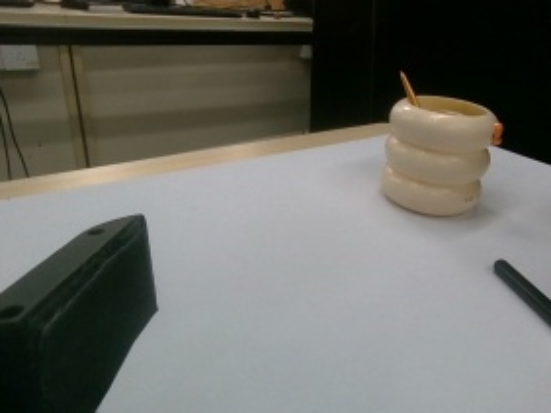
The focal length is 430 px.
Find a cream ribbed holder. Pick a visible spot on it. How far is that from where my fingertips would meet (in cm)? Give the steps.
Where the fingertips would meet: at (347, 230), depth: about 11.4 cm
Cream ribbed holder: at (438, 141), depth: about 37.7 cm
Ahead = object depth - fingertip depth = 37.7 - 11.4 = 26.3 cm
Right of the fingertips: about 10.4 cm
Down from the fingertips: about -6.1 cm
Distance = sqrt(ahead^2 + right^2 + down^2) = sqrt(26.3^2 + 10.4^2 + (-6.1)^2) = 28.9 cm
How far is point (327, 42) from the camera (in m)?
1.430
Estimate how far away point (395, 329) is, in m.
0.268
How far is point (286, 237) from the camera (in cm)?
35.8
